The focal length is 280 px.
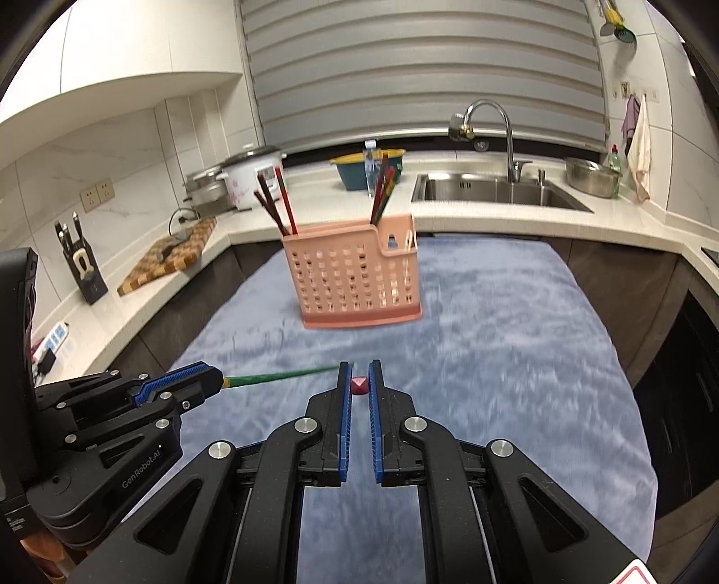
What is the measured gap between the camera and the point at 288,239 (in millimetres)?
368

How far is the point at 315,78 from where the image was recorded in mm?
949

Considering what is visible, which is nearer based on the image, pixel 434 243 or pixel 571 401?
pixel 571 401

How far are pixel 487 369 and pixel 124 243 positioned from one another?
1.356 meters

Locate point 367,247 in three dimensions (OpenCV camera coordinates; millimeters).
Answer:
(8, -72, 360)

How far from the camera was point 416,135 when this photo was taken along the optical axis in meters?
1.042

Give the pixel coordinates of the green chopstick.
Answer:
(281, 375)

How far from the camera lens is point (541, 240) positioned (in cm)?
59.0

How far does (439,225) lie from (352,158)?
1.911 feet

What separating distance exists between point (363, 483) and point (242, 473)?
0.216 metres

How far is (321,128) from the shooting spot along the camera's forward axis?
110.4 centimetres

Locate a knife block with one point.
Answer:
(81, 265)

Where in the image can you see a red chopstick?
(358, 384)

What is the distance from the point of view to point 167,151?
96.8cm

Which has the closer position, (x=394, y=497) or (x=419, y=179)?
(x=394, y=497)

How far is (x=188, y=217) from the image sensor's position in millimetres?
1151

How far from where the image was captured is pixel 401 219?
0.394 metres

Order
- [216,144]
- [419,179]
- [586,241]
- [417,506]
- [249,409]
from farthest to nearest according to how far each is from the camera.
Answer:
[216,144] > [419,179] > [586,241] > [249,409] > [417,506]

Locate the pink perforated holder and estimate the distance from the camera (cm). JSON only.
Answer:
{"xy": [357, 274], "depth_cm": 37.9}

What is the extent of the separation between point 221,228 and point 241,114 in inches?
28.10

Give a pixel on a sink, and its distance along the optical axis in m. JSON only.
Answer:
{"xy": [497, 191], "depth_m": 0.975}

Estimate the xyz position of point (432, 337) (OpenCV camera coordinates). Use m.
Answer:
(0.098, 0.048, 0.369)
